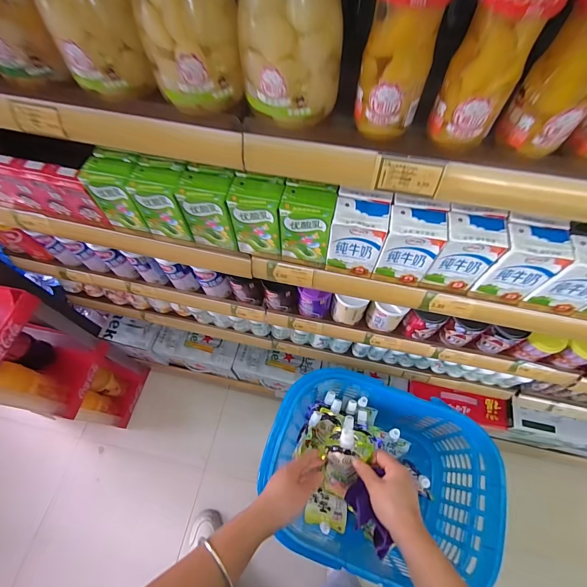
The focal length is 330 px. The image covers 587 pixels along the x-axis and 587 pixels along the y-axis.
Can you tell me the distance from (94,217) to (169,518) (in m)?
1.18

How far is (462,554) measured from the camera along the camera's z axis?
590 millimetres

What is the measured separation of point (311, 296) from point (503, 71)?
38.5 centimetres

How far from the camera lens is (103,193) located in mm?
440

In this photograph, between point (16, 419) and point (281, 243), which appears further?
point (16, 419)

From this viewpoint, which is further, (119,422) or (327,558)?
(119,422)

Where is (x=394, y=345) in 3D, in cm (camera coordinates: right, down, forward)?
(19.7, 10.2, 65.0)

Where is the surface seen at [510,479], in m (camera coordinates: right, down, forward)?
(0.824, 0.706, 1.260)

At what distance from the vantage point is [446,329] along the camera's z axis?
0.59 m

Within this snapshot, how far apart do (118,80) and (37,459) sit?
1.47 meters

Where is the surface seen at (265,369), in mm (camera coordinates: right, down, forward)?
(-90, 249, 1080)

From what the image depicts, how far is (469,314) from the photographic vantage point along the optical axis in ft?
1.53

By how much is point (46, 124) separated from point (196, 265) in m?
0.26

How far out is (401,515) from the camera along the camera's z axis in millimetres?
435

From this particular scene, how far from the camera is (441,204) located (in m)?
0.39

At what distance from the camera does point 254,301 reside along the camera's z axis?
660mm

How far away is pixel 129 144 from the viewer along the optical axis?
16.81 inches

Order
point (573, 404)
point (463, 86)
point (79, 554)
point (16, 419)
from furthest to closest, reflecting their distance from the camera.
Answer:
point (16, 419), point (79, 554), point (573, 404), point (463, 86)

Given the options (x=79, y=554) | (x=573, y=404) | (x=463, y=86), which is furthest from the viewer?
(x=79, y=554)

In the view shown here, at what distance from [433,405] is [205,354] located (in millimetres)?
715

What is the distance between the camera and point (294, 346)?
847 mm

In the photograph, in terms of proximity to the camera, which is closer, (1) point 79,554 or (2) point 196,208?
(2) point 196,208

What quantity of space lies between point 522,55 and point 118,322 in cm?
117.6
